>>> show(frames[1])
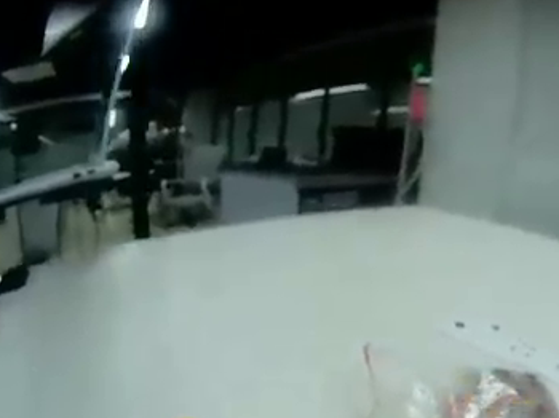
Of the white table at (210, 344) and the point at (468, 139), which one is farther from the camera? The more distant is the point at (468, 139).
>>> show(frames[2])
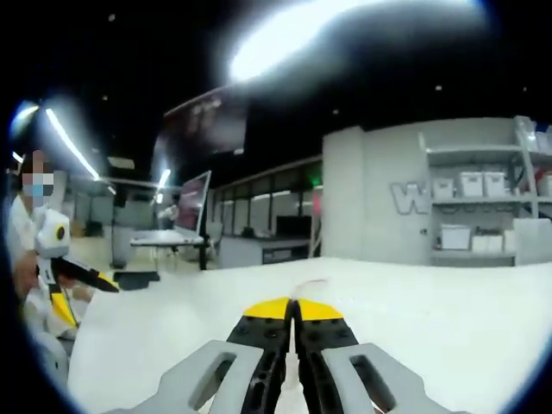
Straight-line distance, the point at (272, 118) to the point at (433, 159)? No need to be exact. My estimate is 2627mm.
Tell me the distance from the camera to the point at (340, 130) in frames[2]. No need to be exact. Somewhere near 2837mm.
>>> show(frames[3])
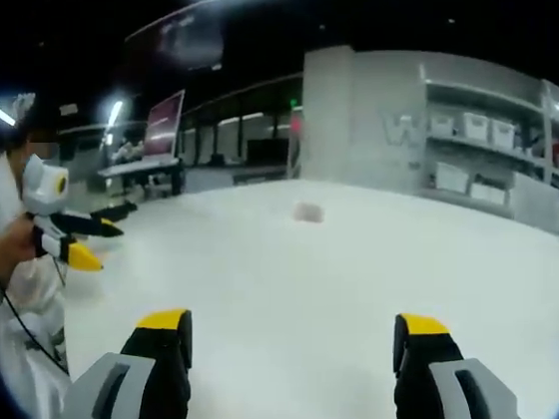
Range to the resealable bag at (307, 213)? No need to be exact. 471mm.
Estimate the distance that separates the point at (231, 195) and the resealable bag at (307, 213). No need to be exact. Around 352mm.
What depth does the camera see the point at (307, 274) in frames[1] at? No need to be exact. The camera is 389mm from the point at (307, 274) in frames[1].
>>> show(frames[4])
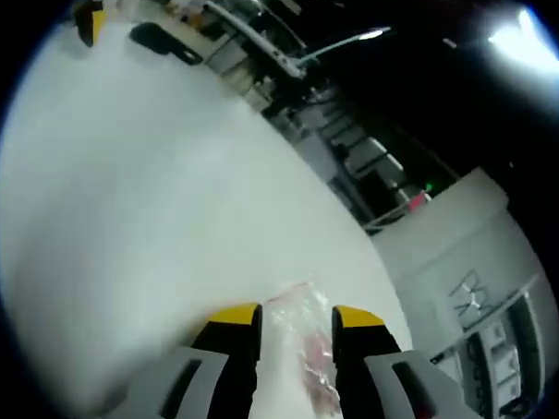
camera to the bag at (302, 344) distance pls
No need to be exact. About 137mm from the camera.
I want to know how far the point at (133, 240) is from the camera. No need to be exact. Looks like 84mm.
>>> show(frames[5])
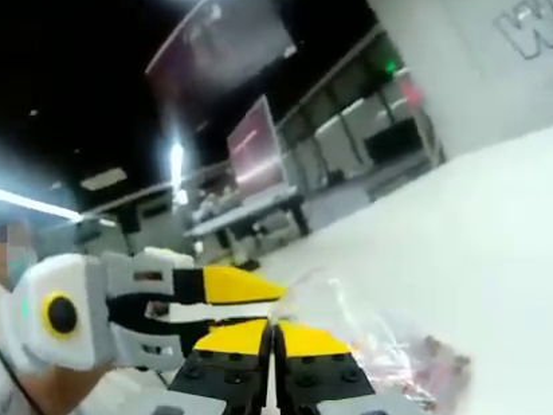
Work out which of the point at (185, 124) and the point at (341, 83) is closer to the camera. It's the point at (185, 124).
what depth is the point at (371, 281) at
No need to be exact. Roughly 311mm.
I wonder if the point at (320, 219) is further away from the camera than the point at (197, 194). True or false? False.
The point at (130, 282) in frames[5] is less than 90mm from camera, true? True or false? False.
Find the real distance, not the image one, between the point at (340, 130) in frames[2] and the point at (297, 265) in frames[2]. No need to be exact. About 2709mm.
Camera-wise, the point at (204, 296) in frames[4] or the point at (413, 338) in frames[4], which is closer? The point at (204, 296) in frames[4] is closer to the camera.
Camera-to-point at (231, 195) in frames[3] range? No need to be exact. Somewhere near 729mm.
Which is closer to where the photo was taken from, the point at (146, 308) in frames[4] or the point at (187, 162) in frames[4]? The point at (146, 308) in frames[4].
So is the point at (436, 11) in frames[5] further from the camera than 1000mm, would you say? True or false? True.
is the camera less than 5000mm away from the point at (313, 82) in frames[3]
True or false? True.
